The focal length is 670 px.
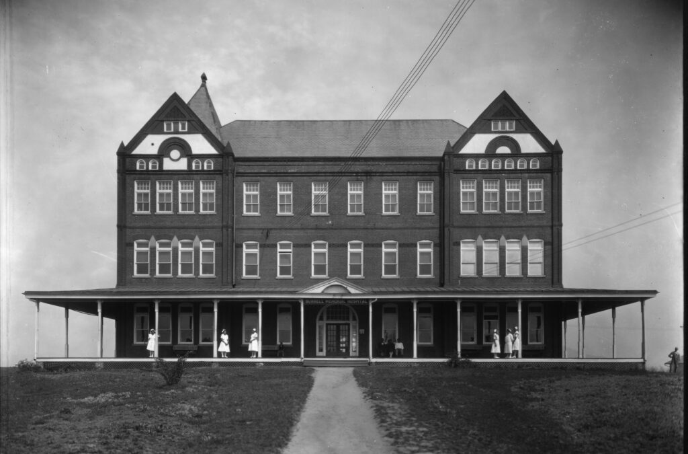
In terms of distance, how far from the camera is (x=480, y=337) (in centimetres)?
3494

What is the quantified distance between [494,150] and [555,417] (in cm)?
2018

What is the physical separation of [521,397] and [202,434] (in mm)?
10196

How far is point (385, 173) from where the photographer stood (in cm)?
3672

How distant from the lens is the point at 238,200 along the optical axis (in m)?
36.5

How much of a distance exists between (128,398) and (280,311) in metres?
14.7

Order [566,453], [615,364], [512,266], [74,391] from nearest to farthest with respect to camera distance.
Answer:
[566,453]
[74,391]
[615,364]
[512,266]

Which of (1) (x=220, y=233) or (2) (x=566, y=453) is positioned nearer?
(2) (x=566, y=453)

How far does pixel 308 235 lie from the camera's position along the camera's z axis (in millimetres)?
36406

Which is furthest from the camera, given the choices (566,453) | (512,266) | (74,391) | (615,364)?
(512,266)

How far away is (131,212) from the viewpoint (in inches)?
1420

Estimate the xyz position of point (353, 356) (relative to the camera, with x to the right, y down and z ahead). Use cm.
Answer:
(50, 665, 3422)

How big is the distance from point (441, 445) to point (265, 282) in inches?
829

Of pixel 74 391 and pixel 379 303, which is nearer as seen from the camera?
pixel 74 391

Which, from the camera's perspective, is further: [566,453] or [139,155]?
[139,155]

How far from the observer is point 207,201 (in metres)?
36.3

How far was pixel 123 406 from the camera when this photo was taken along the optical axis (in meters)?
19.7

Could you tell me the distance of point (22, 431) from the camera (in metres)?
16.4

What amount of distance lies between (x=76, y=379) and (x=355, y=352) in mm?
14442

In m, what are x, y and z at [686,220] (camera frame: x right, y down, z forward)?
(6.34, -0.12, 12.34)

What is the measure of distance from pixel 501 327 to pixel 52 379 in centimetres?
2171

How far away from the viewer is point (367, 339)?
35375 mm

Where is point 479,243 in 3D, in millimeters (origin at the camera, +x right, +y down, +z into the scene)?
(7302, 870, 35969)
